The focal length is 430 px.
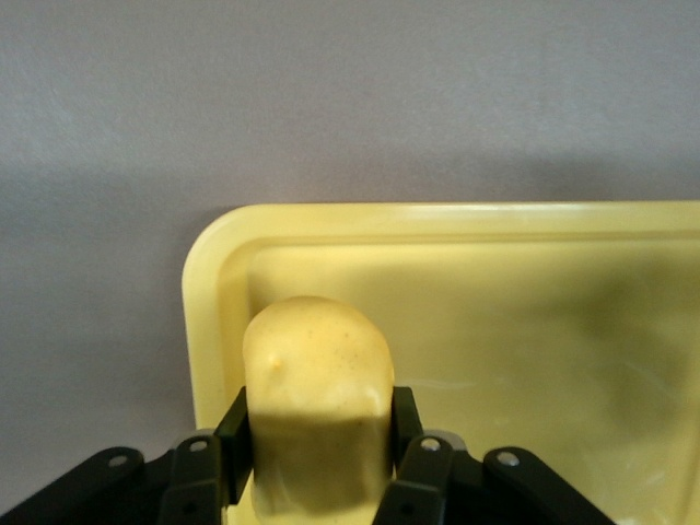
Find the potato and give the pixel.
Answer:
(316,399)

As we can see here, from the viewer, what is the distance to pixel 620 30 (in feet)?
0.66

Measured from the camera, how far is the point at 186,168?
0.20 meters

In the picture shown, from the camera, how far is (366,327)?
142mm

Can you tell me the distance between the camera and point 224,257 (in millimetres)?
193

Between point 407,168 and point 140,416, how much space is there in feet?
0.62

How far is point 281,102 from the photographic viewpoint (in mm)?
195

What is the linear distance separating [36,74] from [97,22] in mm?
35

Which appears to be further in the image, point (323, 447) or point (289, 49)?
point (289, 49)

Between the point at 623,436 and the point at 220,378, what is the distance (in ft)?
0.72

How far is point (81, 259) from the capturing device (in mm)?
203

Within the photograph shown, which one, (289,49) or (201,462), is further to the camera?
(289,49)

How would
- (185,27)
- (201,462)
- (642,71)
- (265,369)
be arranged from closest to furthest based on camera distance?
1. (201,462)
2. (265,369)
3. (185,27)
4. (642,71)

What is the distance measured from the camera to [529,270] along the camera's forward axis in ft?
0.70

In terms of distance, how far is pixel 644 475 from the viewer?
0.24 metres

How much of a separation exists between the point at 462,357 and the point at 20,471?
0.24m

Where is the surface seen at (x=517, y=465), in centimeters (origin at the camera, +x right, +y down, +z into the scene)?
(4.1, 4.9, 10.4)

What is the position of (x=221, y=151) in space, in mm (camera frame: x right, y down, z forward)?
(-61, -54, 197)
